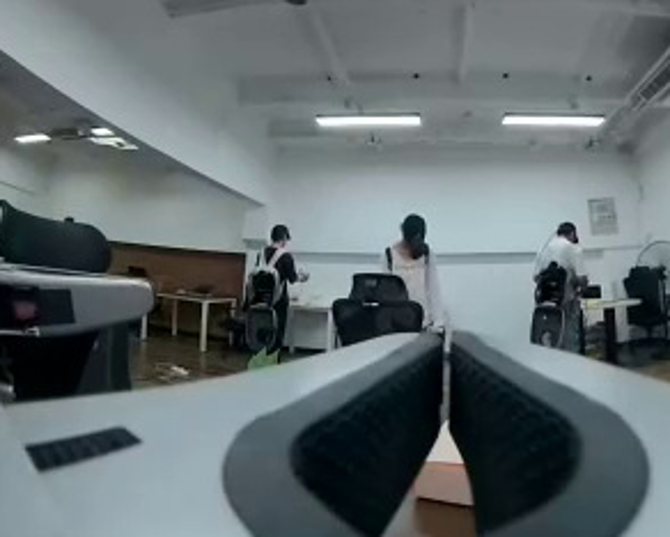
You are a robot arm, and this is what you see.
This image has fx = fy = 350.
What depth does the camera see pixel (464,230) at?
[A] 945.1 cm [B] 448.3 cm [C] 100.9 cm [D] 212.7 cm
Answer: [B]
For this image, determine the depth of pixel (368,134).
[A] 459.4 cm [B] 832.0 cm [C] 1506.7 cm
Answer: [A]
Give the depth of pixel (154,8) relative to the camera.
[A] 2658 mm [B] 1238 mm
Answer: [A]
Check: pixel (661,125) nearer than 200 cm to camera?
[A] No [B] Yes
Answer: [A]
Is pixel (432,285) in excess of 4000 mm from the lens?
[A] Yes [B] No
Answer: [B]
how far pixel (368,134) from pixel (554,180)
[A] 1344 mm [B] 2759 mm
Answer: [B]
